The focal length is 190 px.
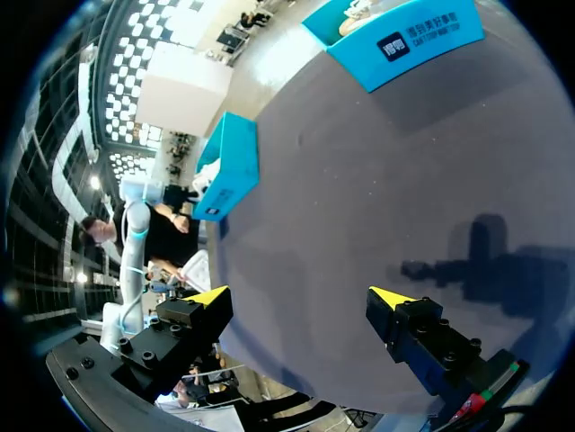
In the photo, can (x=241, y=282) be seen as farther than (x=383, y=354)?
Yes

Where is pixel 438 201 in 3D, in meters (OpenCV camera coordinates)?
(0.202, -0.029, 0.220)

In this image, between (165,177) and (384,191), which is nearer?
(384,191)

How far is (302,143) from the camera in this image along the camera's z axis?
0.46 meters

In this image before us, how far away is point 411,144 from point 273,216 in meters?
0.38

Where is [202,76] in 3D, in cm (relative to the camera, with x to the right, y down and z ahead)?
(-294.8, -437.9, 388.6)

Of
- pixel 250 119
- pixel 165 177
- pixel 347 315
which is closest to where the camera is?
pixel 347 315

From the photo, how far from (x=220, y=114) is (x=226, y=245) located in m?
5.17

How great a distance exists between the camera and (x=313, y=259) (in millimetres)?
390

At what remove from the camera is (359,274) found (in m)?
0.31

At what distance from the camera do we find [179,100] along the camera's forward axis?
12.849 feet

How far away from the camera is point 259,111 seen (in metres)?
2.54

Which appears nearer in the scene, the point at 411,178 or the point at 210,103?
the point at 411,178

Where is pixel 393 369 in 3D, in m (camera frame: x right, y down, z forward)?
(0.160, 0.255, 0.221)

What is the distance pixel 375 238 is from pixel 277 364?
464mm

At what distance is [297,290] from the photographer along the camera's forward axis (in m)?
0.41

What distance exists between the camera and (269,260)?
1.658 ft

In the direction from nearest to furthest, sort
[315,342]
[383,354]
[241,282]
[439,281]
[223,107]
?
1. [439,281]
2. [383,354]
3. [315,342]
4. [241,282]
5. [223,107]

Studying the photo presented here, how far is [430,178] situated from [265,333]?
0.56m

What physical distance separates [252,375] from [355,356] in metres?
2.78

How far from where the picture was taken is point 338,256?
34.5 cm

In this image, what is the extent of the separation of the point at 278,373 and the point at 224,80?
666.3cm

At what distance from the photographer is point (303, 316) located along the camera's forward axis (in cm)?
39.1
